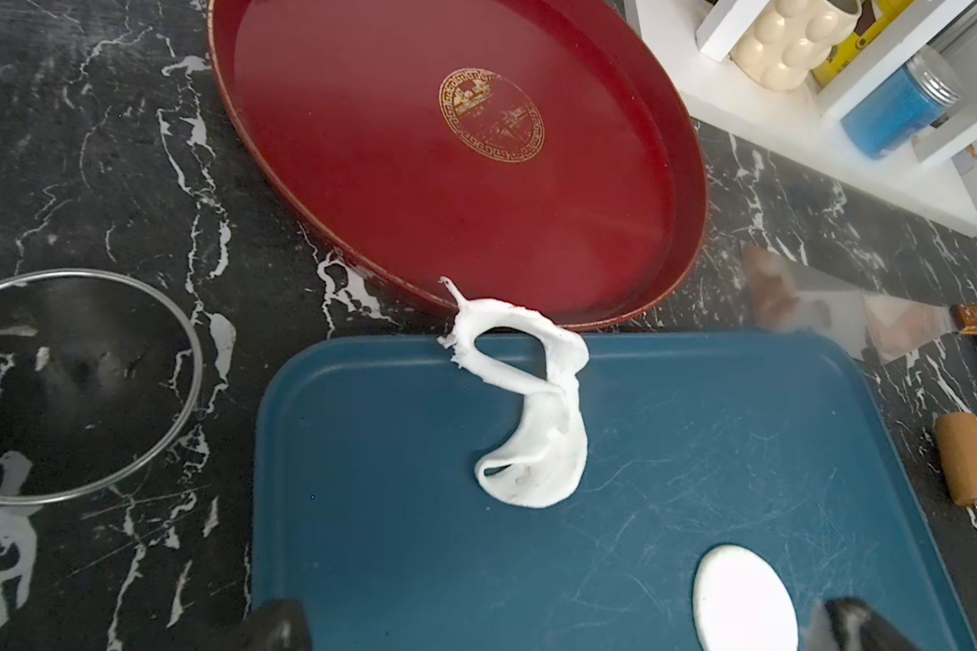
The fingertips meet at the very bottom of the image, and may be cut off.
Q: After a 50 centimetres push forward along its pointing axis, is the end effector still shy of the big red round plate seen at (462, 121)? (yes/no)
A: No.
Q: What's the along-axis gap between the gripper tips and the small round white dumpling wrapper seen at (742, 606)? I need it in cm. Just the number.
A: 12.0
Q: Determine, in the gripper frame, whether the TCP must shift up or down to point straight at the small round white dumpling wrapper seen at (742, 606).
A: down
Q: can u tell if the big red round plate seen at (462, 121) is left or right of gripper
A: left
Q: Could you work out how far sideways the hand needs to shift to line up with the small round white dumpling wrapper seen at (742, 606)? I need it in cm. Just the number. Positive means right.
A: 8.8
